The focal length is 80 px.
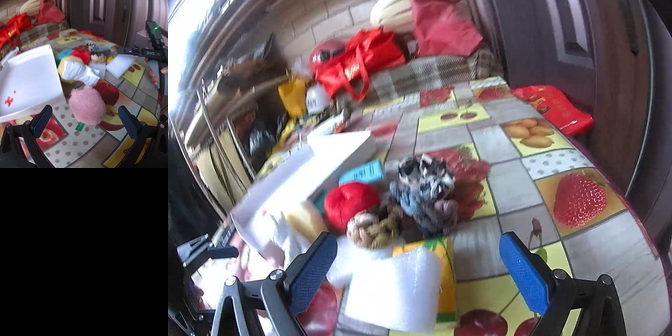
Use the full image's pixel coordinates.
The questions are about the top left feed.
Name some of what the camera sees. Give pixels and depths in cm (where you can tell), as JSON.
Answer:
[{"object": "white folded cloth", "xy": [79, 73], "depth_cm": 16.4}, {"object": "white foam sheet", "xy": [119, 65], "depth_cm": 20.9}, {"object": "fluffy pink plush ball", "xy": [87, 105], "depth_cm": 12.6}, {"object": "braided rope toy", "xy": [97, 57]}, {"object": "open white box", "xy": [31, 83], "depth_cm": 20.4}, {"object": "red ball", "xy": [82, 55], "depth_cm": 23.3}]

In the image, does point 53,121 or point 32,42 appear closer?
point 53,121

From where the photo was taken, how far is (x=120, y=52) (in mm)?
180

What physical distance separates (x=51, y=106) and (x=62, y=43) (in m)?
0.396

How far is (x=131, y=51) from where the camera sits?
149mm

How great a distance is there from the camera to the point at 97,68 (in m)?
0.230

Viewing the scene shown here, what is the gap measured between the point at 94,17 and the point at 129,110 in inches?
37.33

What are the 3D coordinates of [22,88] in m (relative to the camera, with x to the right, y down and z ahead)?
(-0.188, 0.013, 0.190)

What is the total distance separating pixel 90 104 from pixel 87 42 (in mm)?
400

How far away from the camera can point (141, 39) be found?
46.5cm

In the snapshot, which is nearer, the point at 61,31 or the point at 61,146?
the point at 61,146

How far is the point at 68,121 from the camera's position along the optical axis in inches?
5.71

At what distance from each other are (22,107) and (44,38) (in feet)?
1.814

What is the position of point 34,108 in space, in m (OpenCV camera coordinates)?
(-0.098, 0.049, 0.131)

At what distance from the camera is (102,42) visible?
421 mm

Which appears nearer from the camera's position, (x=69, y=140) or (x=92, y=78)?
(x=69, y=140)

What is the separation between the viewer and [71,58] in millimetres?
181

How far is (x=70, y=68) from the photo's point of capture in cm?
15.4
